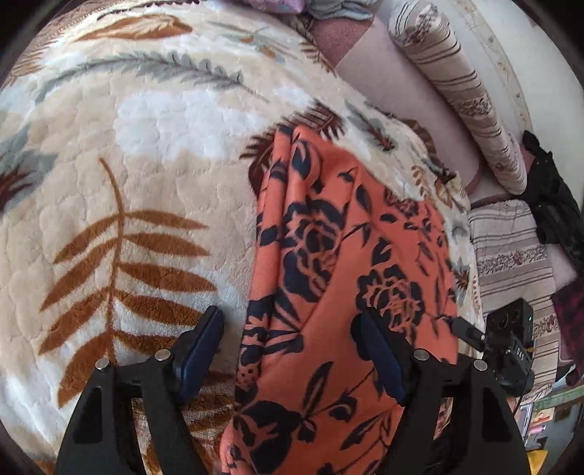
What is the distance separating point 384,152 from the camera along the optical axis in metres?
0.331

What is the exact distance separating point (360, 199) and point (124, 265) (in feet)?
0.496

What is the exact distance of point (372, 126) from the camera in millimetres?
348

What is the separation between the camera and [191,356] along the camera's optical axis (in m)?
0.071

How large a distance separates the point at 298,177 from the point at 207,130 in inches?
3.36

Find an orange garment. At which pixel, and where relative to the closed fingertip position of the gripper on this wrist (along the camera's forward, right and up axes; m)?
(339,262), offset (-0.009, 0.027, 0.028)

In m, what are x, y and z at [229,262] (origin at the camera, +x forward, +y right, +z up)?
(0.128, -0.036, -0.007)

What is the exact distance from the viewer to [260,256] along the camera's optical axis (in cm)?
11.3

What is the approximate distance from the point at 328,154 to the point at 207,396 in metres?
0.171

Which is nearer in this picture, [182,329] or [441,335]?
[182,329]

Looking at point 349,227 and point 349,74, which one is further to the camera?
point 349,74

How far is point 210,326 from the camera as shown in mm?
93

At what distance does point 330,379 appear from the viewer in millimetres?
95

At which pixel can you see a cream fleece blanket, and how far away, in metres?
[146,154], 0.111 metres

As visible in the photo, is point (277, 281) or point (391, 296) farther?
point (391, 296)

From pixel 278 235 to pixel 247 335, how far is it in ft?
0.175

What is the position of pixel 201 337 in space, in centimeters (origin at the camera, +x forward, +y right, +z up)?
(8.3, -3.7, -3.6)

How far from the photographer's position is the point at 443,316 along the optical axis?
6.60 inches

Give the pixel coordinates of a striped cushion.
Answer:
[511,255]

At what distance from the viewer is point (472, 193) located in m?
0.656
